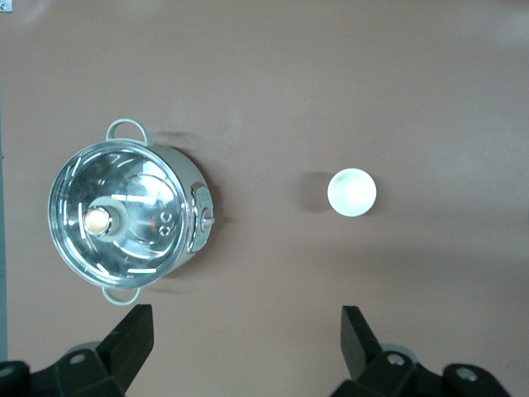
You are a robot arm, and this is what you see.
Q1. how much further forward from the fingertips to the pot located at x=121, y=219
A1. 31.6 centimetres

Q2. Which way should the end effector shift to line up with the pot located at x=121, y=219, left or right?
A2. left

